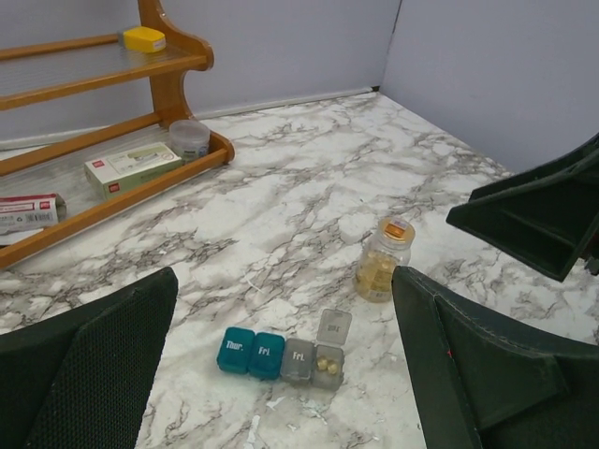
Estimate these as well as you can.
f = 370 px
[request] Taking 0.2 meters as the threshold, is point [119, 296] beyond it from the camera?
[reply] No.
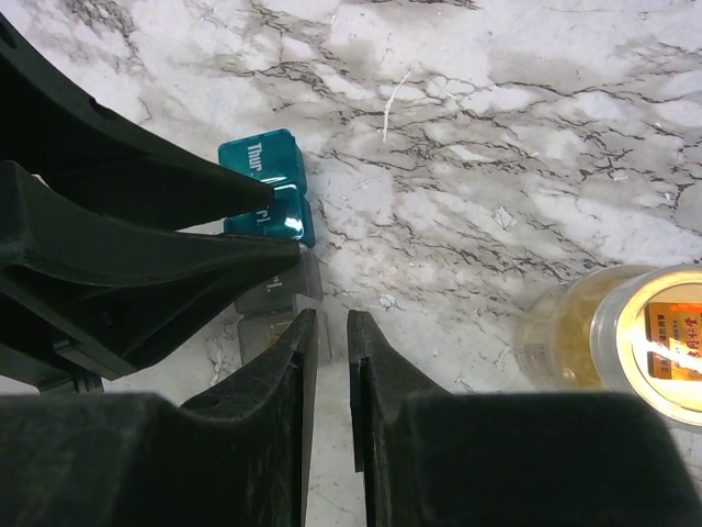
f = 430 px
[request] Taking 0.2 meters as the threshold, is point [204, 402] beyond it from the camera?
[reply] No.
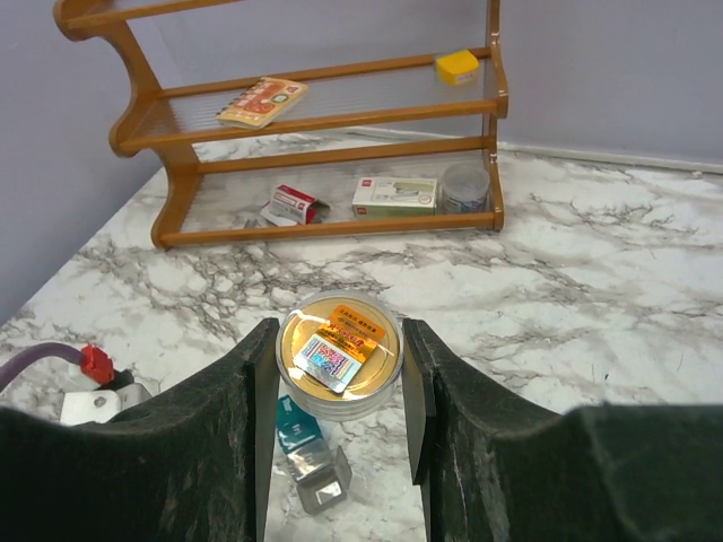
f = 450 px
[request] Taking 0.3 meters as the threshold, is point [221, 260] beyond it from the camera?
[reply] Yes.
